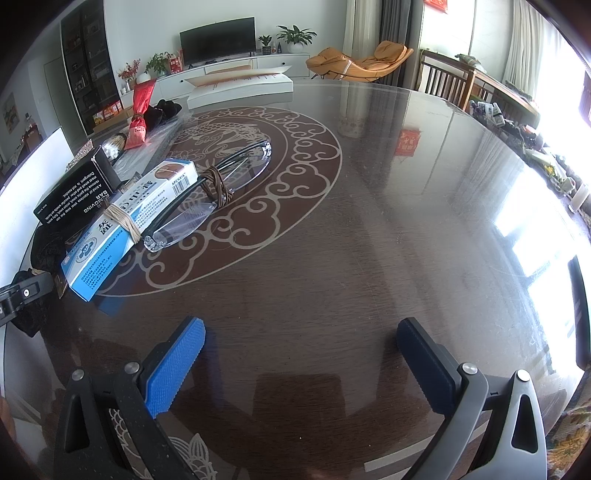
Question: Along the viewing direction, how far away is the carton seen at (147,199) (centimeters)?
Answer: 14.3 cm

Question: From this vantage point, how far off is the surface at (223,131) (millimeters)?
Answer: 256 mm

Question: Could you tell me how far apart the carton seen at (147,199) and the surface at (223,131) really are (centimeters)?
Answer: 16.5 cm

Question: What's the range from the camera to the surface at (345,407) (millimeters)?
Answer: 92 mm

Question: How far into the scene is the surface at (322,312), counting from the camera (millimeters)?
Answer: 122 mm

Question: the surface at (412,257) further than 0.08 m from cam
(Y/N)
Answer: Y

